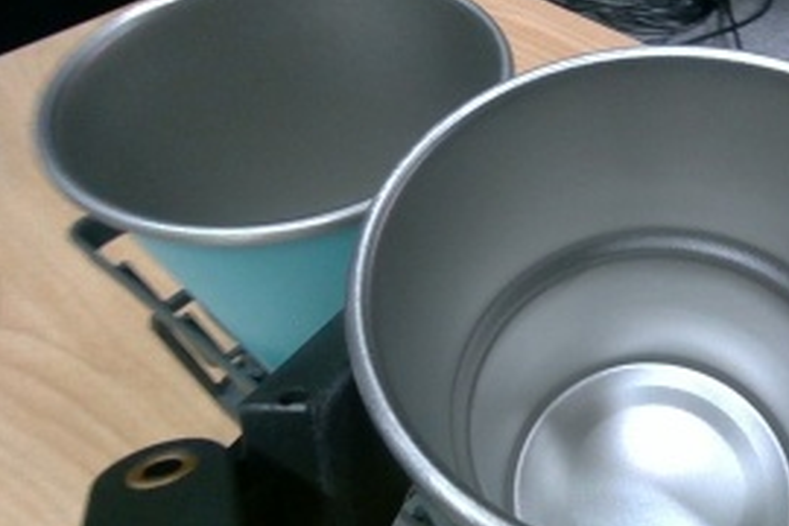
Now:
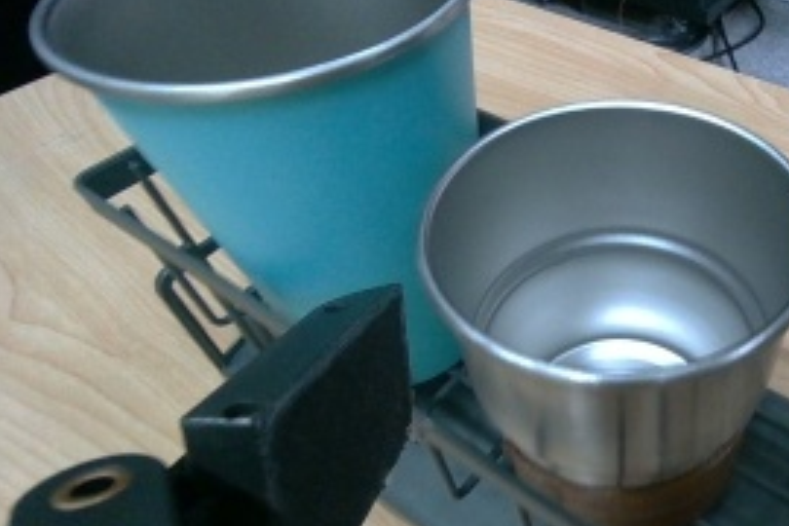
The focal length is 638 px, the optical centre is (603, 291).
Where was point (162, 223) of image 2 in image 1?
hidden
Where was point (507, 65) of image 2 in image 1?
hidden
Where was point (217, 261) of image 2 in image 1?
hidden
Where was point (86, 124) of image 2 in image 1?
hidden
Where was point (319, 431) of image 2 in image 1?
on the gripper
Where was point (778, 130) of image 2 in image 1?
out of view
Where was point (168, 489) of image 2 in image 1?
on the gripper
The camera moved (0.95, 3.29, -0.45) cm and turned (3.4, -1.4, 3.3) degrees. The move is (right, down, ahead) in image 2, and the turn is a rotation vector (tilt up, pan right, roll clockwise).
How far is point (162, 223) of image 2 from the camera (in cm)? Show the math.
Match in image 1: hidden, so can't triangulate
Depth ≈ 31.8 cm
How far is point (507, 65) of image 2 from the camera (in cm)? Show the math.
Match in image 1: hidden, so can't triangulate
Depth ≈ 41.2 cm
